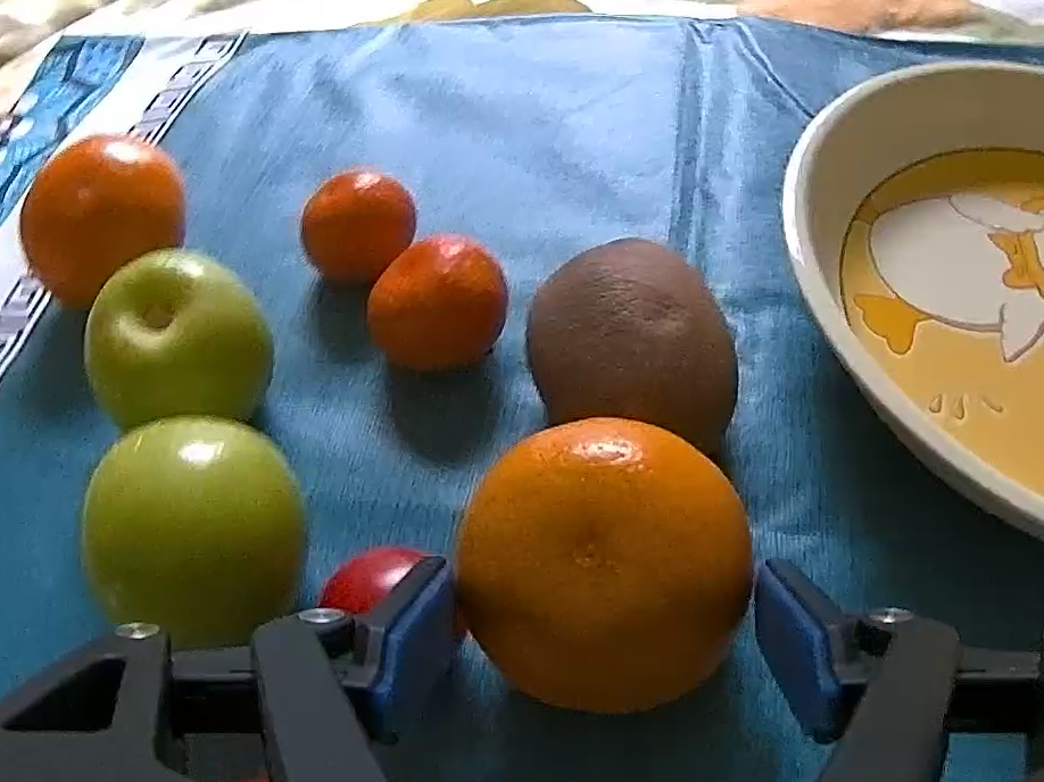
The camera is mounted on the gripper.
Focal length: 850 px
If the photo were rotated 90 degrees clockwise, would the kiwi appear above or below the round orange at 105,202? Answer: below
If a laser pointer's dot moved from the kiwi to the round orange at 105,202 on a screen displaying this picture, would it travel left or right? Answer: left
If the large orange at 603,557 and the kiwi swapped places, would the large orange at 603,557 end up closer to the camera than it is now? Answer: no
